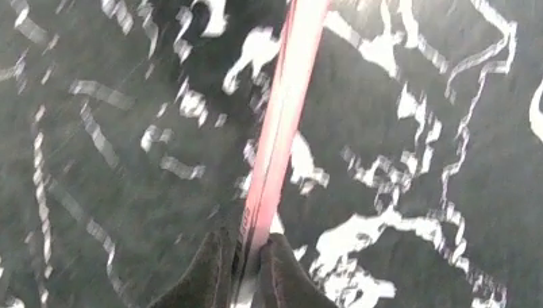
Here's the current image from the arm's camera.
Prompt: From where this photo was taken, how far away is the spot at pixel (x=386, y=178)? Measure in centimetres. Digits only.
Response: 19.2

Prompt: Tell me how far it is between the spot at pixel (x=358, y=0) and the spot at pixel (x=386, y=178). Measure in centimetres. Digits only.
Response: 6.2

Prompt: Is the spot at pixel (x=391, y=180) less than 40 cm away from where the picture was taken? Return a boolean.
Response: True

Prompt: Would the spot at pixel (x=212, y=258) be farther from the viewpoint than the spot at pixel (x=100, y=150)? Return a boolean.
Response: False

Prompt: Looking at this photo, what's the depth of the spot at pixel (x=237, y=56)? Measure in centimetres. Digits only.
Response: 16.4

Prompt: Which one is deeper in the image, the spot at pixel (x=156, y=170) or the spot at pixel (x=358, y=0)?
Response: spot at pixel (x=156, y=170)

